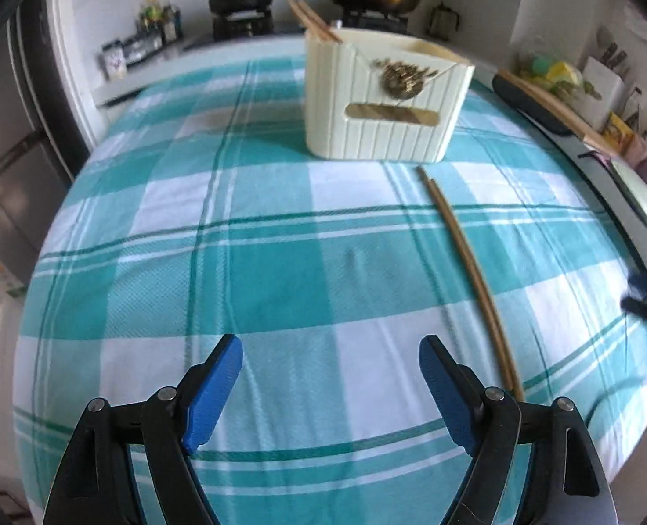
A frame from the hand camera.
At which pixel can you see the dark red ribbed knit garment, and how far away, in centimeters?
not visible
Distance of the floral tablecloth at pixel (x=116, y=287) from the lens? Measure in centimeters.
floral tablecloth not visible
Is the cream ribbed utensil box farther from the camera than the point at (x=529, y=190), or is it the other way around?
the point at (x=529, y=190)
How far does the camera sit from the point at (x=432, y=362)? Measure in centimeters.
9.5 cm
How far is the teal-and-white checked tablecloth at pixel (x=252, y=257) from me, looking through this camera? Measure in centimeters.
19.8 cm
